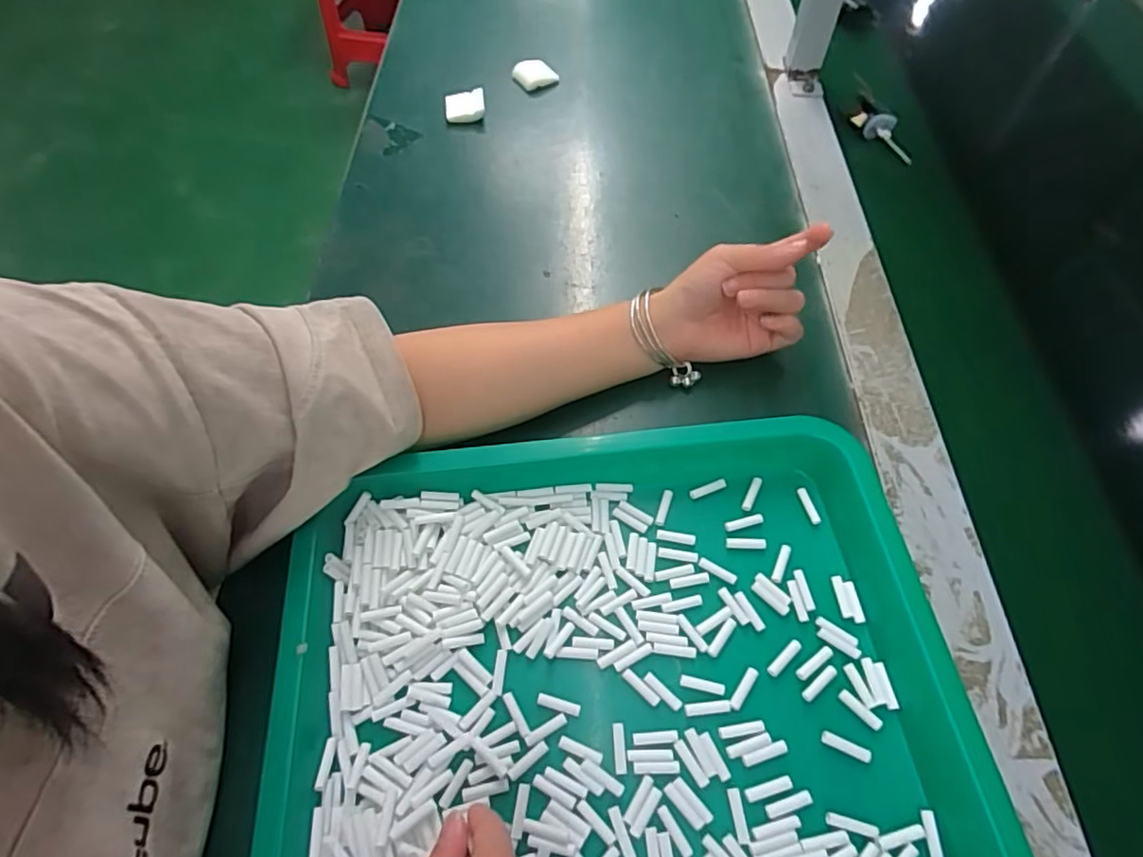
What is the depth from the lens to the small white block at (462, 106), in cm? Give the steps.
Edges: (444, 105), (485, 105)
Real size parallel to the image plane: about 3.8 cm
Apparent size = 485 - 444 = 41 px
Focal length: about 610 px
Distance from the camera = focal length * real size / apparent size = 610 * 3.8 / 41 = 56.5 cm
